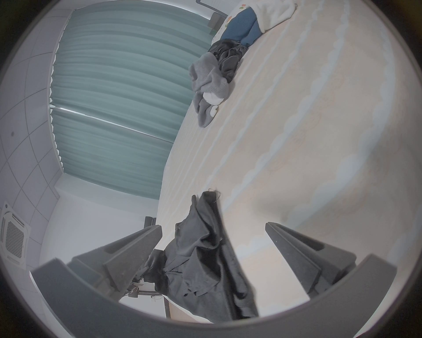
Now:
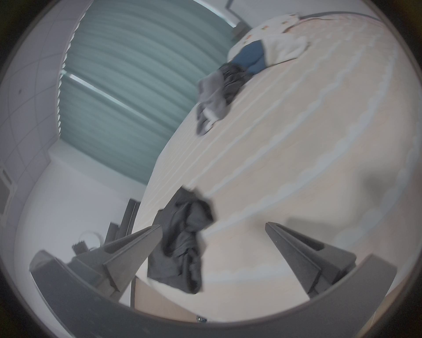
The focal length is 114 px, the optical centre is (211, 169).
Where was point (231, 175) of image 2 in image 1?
[272, 151]
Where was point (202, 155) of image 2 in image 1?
[215, 144]
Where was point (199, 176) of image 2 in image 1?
[218, 170]
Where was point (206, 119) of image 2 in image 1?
[209, 105]
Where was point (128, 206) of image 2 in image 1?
[146, 224]
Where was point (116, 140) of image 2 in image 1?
[120, 161]
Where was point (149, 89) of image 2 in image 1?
[141, 102]
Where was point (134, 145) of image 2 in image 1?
[138, 162]
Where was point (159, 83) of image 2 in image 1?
[148, 93]
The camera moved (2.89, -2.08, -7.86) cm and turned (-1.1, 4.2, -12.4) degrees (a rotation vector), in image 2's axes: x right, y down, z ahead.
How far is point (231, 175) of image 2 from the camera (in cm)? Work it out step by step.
In image 1: (272, 151)
Lens distortion: too large to triangulate
Estimated depth ≈ 21.0 cm
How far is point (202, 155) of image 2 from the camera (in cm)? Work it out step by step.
In image 1: (215, 144)
Lens distortion: small
Corrected for the turn = (215, 144) rotated by (1.1, -4.2, 12.4) degrees = (212, 142)
Disparity in y = 142 - 155 = -13 px
Pixels from centre = 142 - 169 = -27 px
Depth = (focal length * move down - pixels from centre * move ahead) / disparity = (114 * (-2.08) - (-27) * (-7.86)) / (-13) = (-237.12 - 212.22) / (-13) = -449.34 / (-13) = 34.6 cm
